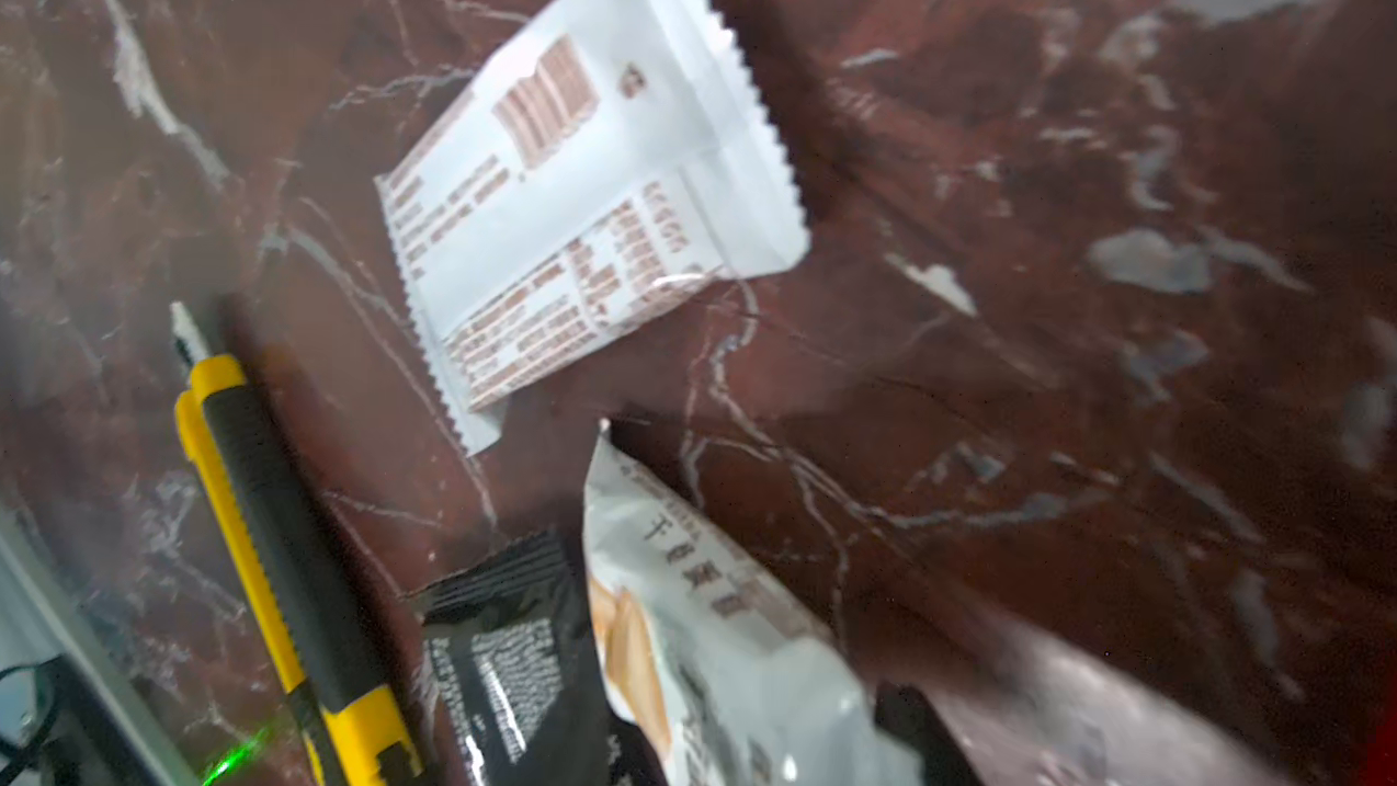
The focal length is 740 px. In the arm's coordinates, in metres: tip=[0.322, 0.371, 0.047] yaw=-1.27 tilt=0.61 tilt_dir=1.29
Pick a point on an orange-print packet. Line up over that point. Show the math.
Orange-print packet: at (728, 717)
Spot straight below the gripper: (739, 724)
Offset right in the image ~ 0.003 m
Offset up in the image ~ 0.006 m
Image right, in the arm's axes = (cos(yaw), sin(yaw)) = (cos(-1.27), sin(-1.27)) = (0.296, -0.955)
Image up, in the arm's axes = (-sin(yaw), cos(yaw)) = (0.955, 0.296)
Move = offset right * image right + offset up * image up = 0.003 * (0.296, -0.955) + 0.006 * (0.955, 0.296) = (0.007, -0.001) m
Goal = tip + move = (0.322, 0.371) + (0.007, -0.001) = (0.329, 0.370) m
Length of the move = sqrt(0.007**2 + (-0.001)**2) = 0.007 m
Already lined up (within 0.02 m)? 0.007 < 0.02, so yes
